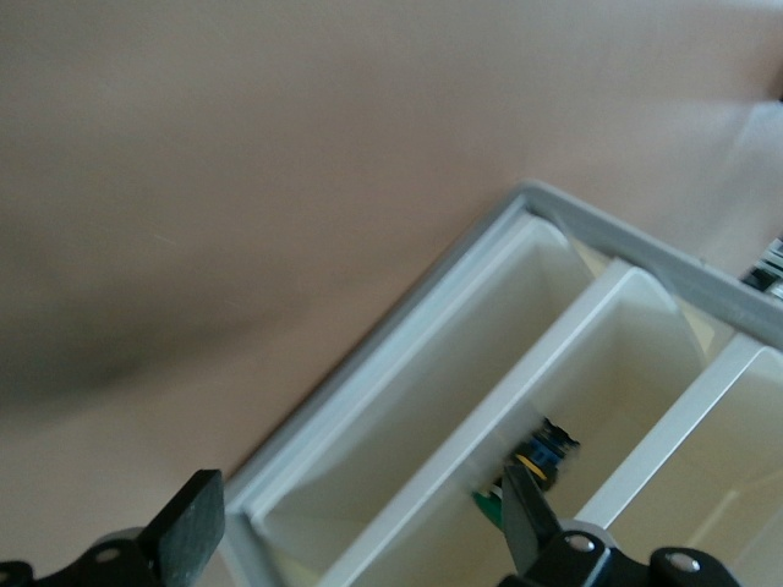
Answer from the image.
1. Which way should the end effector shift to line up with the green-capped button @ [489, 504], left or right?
right
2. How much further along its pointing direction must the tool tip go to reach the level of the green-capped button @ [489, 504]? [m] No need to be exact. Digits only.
0.15
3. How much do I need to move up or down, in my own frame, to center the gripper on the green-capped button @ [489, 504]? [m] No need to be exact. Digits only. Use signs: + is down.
0.09
